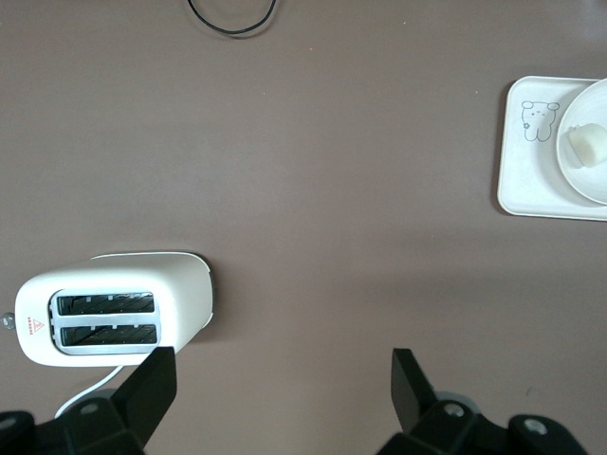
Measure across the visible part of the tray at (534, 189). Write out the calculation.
True size ≈ 22.2 cm
Edges: (551, 216), (559, 78)
Size in pixels = √((559 - 551)² + (216 - 78)²) = 138 px
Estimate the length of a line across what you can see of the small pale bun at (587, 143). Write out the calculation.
True size ≈ 6.7 cm
Edges: (587, 124), (587, 166)
Size in pixels = 166 - 124 = 42 px
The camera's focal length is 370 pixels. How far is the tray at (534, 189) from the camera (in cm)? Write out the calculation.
Depth = focal length · true size / size in pixels = 370 · 22.2 / 138 = 59.5 cm
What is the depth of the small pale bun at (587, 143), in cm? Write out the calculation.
Depth = focal length · true size / size in pixels = 370 · 6.7 / 42 = 59.0 cm
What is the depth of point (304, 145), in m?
0.607
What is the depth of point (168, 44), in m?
0.599
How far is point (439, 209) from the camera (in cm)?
61.0
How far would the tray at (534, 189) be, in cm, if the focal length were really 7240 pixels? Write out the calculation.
Depth = focal length · true size / size in pixels = 7240 · 22.2 / 138 = 1164.7 cm
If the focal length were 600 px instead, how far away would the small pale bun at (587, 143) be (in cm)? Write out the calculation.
Depth = focal length · true size / size in pixels = 600 · 6.7 / 42 = 95.7 cm
